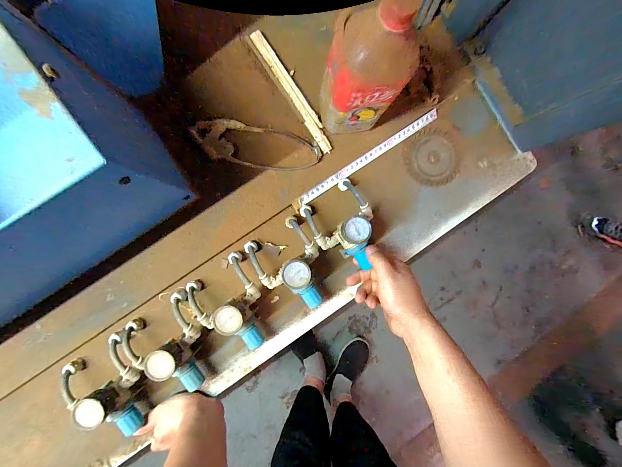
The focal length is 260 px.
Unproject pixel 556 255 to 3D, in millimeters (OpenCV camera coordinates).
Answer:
(966, 87, 1040)

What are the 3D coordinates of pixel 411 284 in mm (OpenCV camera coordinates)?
(137, 69, 362)

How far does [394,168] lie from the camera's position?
0.466 meters

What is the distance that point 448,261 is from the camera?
1.043 m

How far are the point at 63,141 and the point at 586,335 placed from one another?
1.618 meters

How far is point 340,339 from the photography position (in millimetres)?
1011

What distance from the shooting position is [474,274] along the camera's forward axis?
1036 mm

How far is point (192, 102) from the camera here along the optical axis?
0.398 m

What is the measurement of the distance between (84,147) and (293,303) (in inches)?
13.37

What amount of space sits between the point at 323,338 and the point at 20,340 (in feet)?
2.645

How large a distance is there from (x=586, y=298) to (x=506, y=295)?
305 mm

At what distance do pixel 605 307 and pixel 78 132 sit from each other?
1596 millimetres

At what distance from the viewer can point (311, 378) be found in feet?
2.880

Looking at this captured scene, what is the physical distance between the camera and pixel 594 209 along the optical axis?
109.2 centimetres

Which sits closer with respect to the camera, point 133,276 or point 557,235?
point 133,276

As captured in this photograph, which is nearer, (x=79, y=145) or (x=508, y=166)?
(x=79, y=145)

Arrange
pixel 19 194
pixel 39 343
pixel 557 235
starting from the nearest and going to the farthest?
pixel 19 194 → pixel 39 343 → pixel 557 235

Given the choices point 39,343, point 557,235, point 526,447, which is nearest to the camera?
point 526,447

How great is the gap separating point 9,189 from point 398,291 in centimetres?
39.0

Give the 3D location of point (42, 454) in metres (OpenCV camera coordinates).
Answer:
(-0.417, 0.343, 0.410)

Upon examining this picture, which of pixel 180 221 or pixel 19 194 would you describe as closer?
pixel 19 194

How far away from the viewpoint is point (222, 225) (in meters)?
0.432

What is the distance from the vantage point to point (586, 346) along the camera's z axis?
42.71 inches
